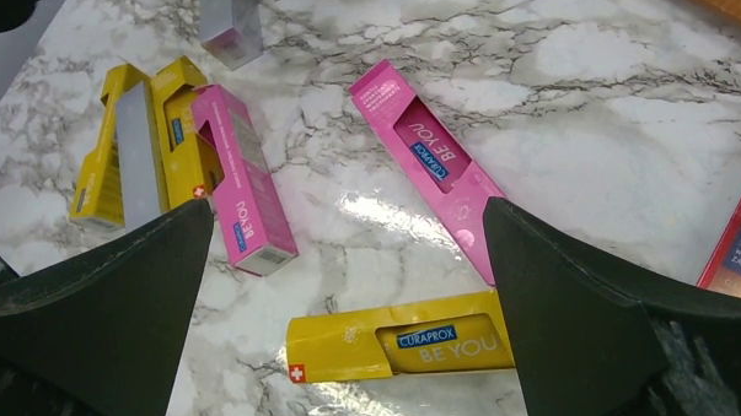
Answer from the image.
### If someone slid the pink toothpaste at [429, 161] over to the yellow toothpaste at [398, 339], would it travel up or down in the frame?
down

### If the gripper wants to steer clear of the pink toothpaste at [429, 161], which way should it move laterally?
left

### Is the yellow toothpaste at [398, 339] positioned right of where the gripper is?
yes

